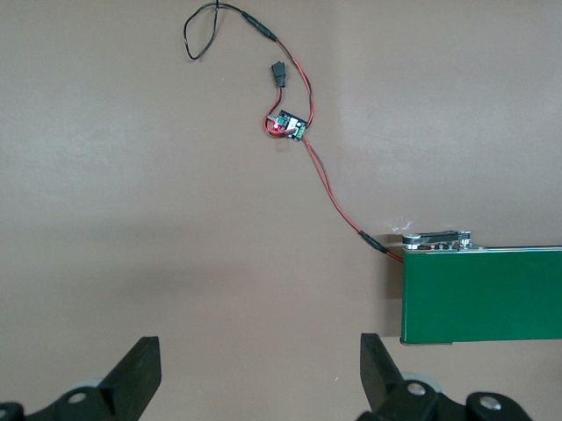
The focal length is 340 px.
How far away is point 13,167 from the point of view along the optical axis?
0.56m

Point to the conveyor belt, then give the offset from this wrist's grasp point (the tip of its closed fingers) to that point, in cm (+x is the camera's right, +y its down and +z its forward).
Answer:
(483, 299), offset (32.8, 7.4, 37.3)

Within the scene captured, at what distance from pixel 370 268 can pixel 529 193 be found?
307 millimetres

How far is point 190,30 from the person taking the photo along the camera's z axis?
544 mm

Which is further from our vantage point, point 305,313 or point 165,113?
point 305,313

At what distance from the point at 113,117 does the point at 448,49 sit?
564 mm

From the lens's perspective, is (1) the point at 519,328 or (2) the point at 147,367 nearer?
(2) the point at 147,367

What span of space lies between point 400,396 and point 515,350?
685 mm

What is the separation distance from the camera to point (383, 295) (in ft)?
1.99

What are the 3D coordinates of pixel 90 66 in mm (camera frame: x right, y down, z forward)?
(-314, -241, 547)

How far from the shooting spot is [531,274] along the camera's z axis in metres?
0.53

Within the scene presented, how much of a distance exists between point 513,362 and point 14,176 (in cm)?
94.5

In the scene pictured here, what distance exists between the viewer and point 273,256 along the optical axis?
0.59 m

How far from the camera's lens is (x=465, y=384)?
0.63 metres

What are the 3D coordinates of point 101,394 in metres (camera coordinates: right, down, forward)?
(-0.059, 0.058, 0.108)

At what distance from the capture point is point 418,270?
0.53 meters

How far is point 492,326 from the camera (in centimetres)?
54.1

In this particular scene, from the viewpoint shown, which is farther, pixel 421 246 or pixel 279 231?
pixel 279 231

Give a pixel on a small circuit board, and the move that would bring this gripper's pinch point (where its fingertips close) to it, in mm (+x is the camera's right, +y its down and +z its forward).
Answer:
(289,125), offset (19, -207, 394)
